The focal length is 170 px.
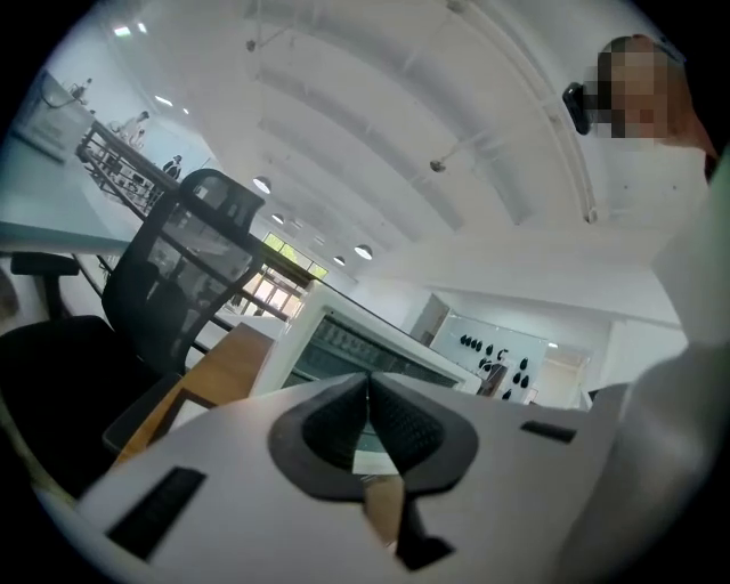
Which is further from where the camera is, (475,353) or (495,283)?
(475,353)

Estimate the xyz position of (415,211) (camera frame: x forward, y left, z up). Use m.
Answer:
(3.569, -1.130, 1.766)

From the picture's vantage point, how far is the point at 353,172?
10.989 ft

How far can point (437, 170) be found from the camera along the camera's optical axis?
1.77 m

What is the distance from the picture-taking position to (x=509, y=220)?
7.808 ft

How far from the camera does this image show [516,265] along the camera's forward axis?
2.02 metres

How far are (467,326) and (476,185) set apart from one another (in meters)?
3.44

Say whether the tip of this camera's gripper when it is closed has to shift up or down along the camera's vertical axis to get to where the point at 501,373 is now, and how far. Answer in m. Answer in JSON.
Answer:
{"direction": "down", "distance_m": 0.909}

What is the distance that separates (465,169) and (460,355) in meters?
4.04

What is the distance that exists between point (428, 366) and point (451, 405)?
0.770ft

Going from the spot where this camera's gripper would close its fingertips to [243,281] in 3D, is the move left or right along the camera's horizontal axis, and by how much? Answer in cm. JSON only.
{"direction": "left", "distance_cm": 39.8}

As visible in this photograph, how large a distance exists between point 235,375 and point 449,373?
43.5cm

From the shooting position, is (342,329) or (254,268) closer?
(342,329)

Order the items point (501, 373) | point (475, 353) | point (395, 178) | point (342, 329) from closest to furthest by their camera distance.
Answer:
1. point (342, 329)
2. point (501, 373)
3. point (395, 178)
4. point (475, 353)

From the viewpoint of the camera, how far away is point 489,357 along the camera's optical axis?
3.27m

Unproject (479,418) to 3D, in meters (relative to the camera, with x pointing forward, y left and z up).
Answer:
(0.051, -0.045, -0.051)

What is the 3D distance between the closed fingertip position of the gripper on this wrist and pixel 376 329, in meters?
0.12

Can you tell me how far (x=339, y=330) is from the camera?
23.4 cm

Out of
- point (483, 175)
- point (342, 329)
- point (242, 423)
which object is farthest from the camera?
point (483, 175)

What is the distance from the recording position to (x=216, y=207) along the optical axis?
45.4 centimetres

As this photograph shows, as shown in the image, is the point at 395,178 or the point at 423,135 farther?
the point at 395,178

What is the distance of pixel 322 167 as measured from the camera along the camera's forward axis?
3501 mm

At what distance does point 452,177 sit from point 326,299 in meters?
3.34

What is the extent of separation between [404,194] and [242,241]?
11.813 ft

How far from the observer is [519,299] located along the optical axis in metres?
1.83

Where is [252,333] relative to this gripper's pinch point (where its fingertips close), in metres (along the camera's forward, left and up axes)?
(0.395, 0.384, -0.092)

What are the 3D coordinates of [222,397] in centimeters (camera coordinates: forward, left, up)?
(21.5, 24.4, -18.4)
